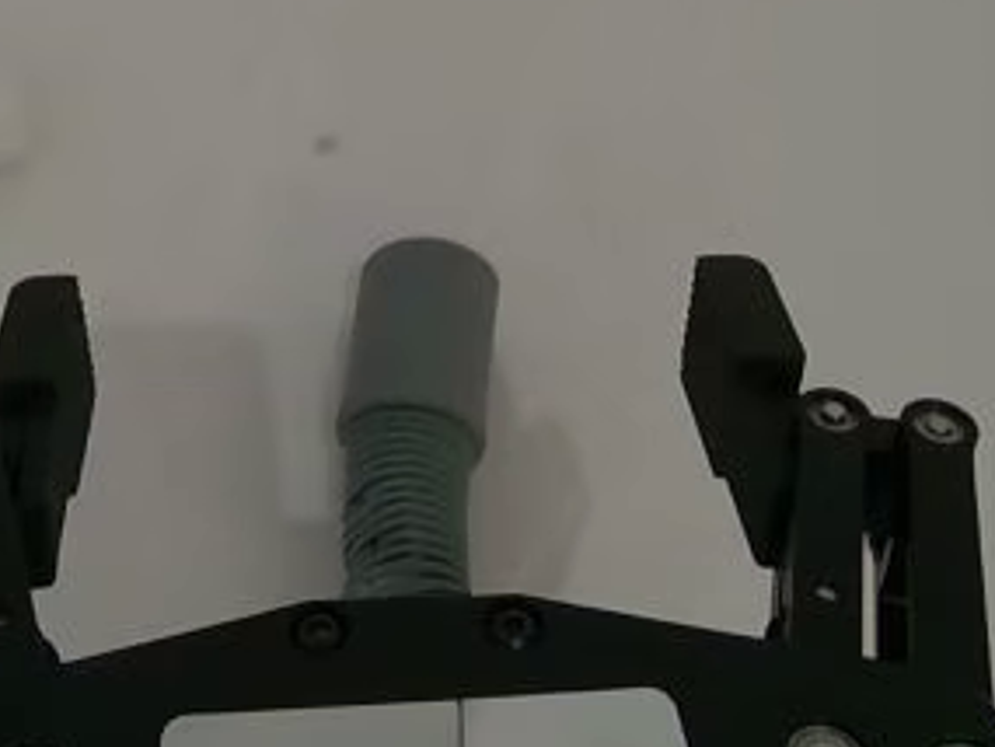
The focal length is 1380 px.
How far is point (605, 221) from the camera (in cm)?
31.5
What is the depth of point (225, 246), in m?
0.303
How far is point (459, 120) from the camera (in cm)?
33.2
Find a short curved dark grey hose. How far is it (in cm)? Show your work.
Position in the image: (420, 333)
Endpoints: (340, 412), (483, 425)
Span in the image = sqrt((483 - 340)**2 + (425 - 412)**2) = 144 px
Actual span ~ 2.6 cm
Depth = focal length * actual span / span in the image = 1380 * 2.6 / 144 = 24.9 cm
